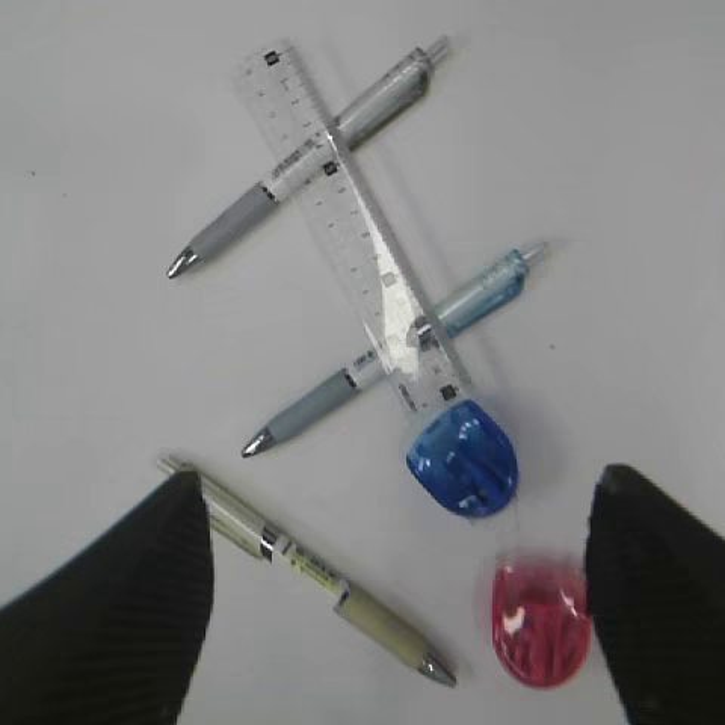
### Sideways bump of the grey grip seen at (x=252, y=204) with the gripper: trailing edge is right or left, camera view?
right

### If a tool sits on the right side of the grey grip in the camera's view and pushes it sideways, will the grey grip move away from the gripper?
yes

